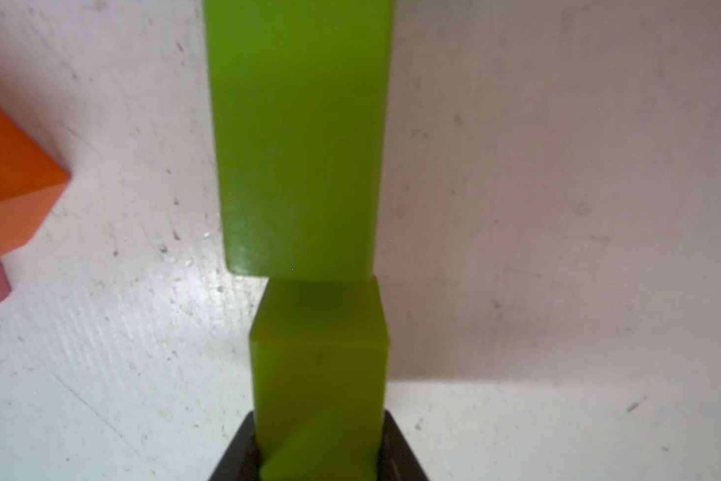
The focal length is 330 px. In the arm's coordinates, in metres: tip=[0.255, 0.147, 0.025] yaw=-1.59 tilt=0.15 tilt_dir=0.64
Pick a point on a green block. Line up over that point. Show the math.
Green block: pixel (307, 436)
Where the gripper would land: (324, 428)
Gap right in the image ≈ -0.003 m
Gap up in the image ≈ 0.013 m, ignoring height (the point only appears below the landing spot because of the viewpoint)
Image right, in the arm's axes = (cos(yaw), sin(yaw)) = (cos(-1.59), sin(-1.59)) = (-0.019, -1.000)
Image up, in the arm's axes = (-sin(yaw), cos(yaw)) = (1.000, -0.019)
Move = gap right * image right + gap up * image up = -0.003 * (-0.019, -1.000) + 0.013 * (1.000, -0.019) = (0.013, 0.003) m
New position = tip + move = (0.255, 0.147) + (0.013, 0.003) = (0.268, 0.150) m
Length of the move = sqrt(0.013^2 + 0.003^2) = 0.013 m
Lined up to begin with (within 0.02 m)? 0.013 < 0.02, so yes
